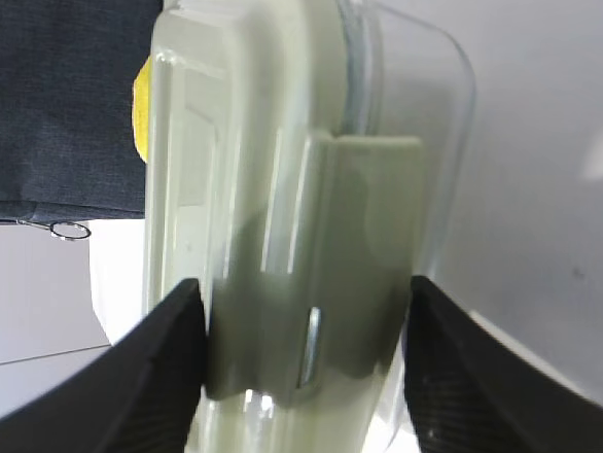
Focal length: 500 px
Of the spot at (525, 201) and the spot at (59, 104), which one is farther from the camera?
The spot at (59, 104)
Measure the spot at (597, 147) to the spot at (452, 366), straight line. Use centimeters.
4.9 cm
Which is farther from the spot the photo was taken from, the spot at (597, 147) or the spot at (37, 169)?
The spot at (37, 169)
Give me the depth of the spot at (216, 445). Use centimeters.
11.9 cm
